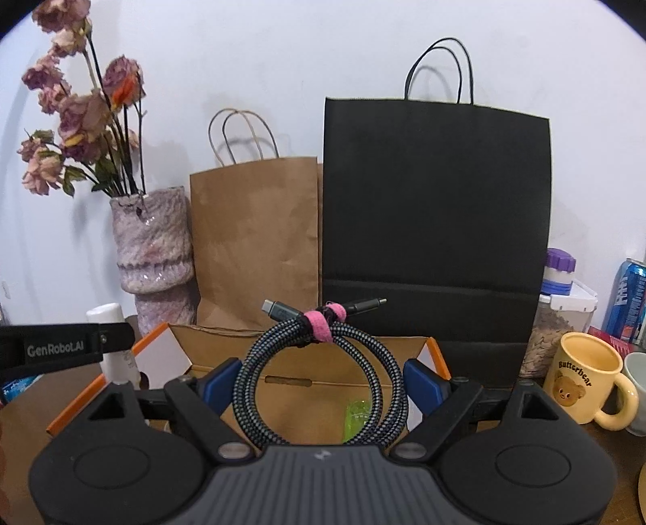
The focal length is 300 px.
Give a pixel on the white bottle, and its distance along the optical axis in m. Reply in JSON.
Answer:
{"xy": [120, 367], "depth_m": 0.165}

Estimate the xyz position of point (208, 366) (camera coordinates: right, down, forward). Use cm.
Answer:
(-15.3, 9.9, 37.1)

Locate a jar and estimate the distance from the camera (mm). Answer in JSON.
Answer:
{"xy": [553, 315], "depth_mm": 288}

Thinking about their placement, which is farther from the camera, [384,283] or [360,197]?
[384,283]

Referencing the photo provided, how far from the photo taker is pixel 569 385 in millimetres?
238

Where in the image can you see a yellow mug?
(585, 380)

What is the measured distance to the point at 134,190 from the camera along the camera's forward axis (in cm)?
34.6

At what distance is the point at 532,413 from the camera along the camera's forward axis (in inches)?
2.74

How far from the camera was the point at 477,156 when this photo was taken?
0.828ft

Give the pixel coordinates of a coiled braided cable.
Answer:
[323, 363]

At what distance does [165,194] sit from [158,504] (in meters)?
0.422

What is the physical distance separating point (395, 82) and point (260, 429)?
42.4cm

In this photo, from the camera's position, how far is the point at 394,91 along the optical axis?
13.16 inches

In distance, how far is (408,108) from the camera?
25.5cm

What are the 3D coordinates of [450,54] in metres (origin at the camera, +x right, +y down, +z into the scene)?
(0.178, -0.333, 0.294)

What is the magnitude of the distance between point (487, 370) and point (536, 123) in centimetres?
29.2

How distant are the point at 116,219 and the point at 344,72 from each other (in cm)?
38.5

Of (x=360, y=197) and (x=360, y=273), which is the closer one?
(x=360, y=197)

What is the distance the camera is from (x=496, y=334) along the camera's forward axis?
30.3cm

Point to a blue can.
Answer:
(628, 299)

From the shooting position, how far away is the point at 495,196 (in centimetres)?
25.9

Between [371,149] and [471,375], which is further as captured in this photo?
[471,375]
